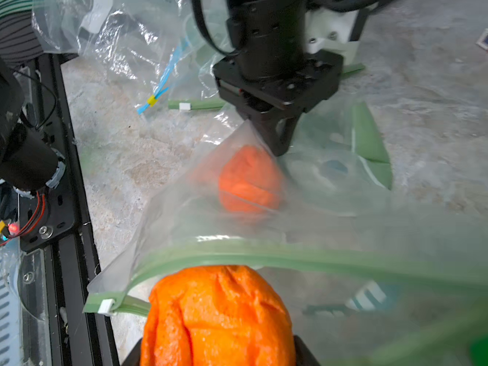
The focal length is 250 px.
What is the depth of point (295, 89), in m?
0.193
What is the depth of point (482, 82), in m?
0.294
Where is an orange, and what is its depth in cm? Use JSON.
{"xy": [217, 350], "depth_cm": 6.9}
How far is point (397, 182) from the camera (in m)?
0.257
